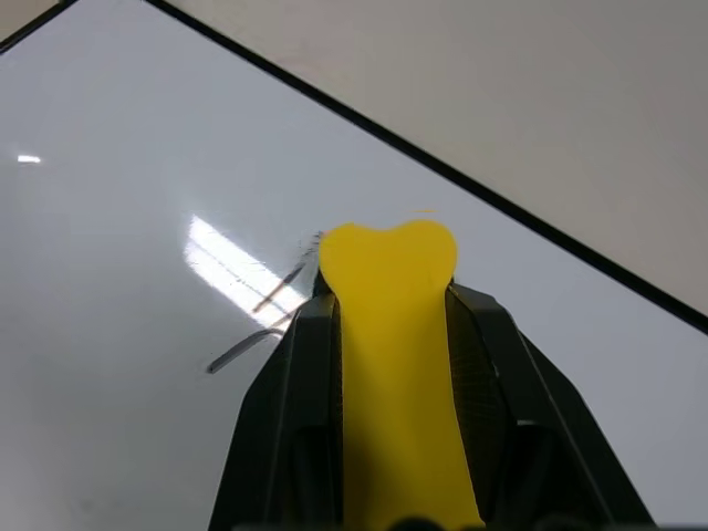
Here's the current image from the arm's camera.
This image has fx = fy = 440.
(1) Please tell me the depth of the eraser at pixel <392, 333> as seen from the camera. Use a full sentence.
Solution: Looking through the camera, the eraser at pixel <392, 333> is about 9.5 cm away.
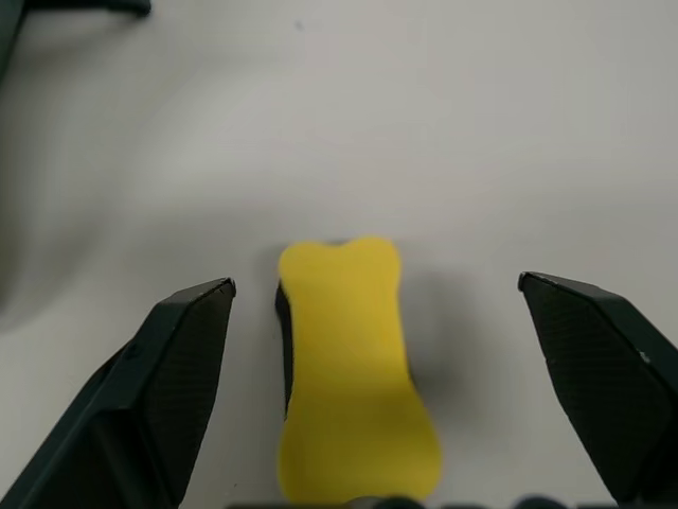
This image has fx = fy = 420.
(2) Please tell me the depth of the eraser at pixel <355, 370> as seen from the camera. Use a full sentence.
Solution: Looking through the camera, the eraser at pixel <355, 370> is about 10.9 cm away.
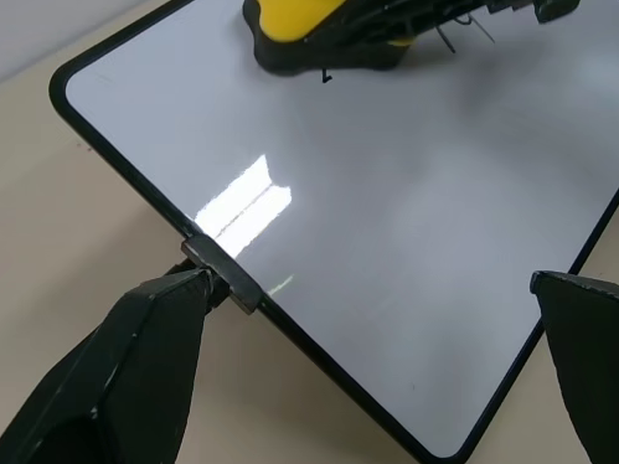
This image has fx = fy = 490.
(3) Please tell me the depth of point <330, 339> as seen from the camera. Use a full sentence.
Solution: Looking through the camera, point <330, 339> is about 17.3 cm away.
